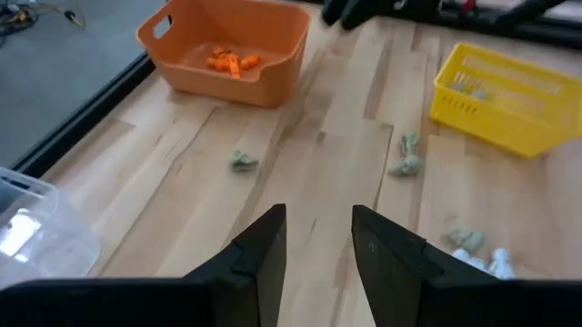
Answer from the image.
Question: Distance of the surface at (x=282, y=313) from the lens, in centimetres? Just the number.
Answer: 24.6

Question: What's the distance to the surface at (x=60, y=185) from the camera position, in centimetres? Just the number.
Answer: 32.0

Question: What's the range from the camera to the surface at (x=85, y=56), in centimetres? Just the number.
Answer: 188.6

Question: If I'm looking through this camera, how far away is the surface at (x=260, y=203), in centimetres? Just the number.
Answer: 30.9

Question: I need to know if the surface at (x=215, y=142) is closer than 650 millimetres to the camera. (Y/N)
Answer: Y

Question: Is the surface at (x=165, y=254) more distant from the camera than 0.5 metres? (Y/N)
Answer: N

